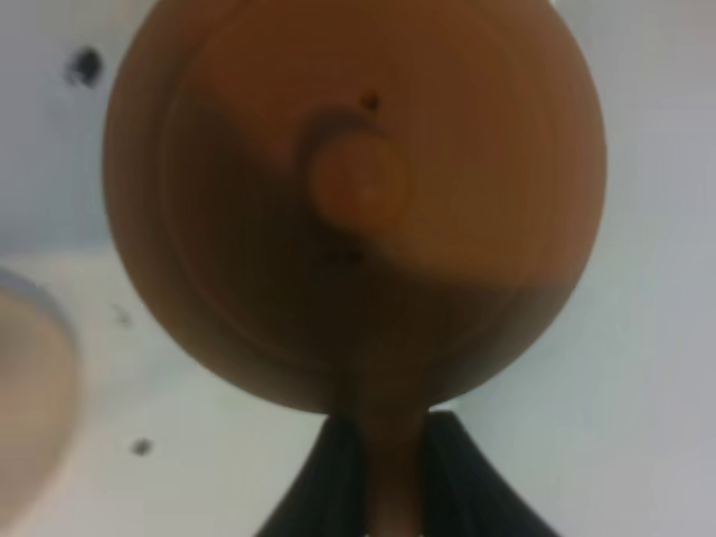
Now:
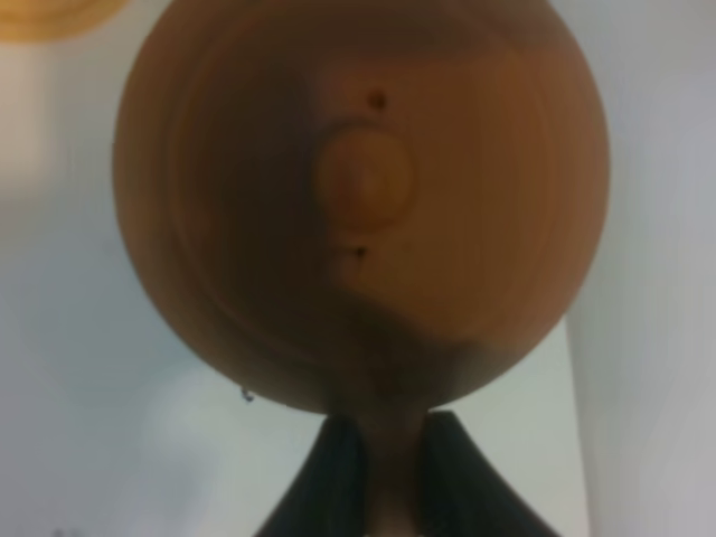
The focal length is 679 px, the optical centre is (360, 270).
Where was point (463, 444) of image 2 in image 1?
on the gripper
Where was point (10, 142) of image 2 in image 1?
out of view
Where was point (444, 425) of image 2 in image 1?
on the gripper
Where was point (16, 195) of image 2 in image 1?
out of view
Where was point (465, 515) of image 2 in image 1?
on the gripper
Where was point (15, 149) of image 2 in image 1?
out of view
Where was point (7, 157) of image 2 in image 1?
out of view
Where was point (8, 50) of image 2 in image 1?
out of view
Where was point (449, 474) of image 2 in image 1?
on the gripper
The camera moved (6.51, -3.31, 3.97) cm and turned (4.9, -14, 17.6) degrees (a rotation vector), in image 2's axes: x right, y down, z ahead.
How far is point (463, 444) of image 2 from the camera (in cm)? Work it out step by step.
Same point in image 1: it moves with the camera, so can't triangulate
Estimated depth ≈ 10.1 cm
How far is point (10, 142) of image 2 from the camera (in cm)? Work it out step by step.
Same point in image 1: out of view, so can't triangulate
Estimated depth ≈ 17.0 cm
